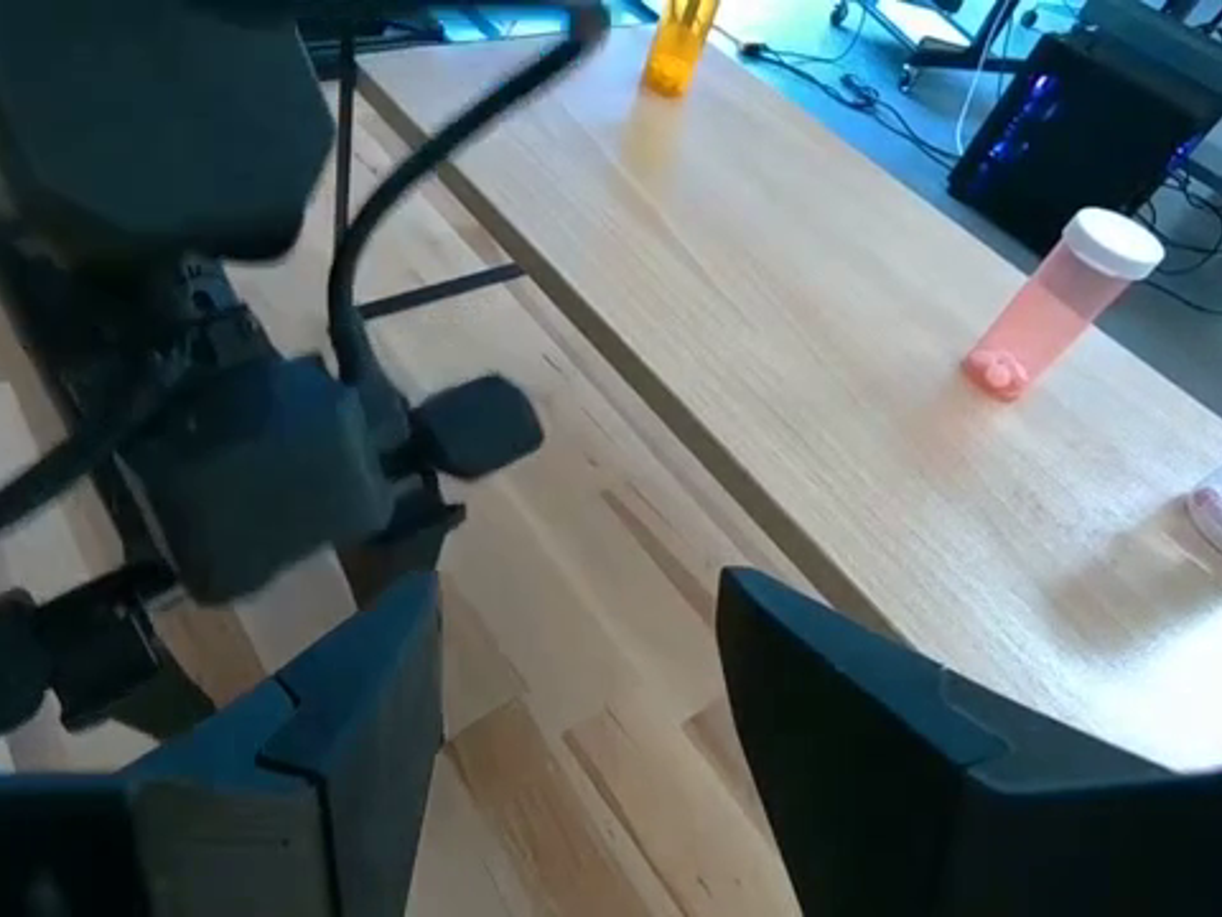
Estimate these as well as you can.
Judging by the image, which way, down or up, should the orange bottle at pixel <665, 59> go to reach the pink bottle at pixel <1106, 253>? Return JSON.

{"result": "down"}

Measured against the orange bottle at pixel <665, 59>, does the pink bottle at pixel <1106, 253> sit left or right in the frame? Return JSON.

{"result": "right"}

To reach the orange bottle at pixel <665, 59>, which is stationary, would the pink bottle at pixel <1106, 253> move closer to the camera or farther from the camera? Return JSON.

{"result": "farther"}

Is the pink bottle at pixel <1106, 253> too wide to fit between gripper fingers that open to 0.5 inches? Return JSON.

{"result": true}

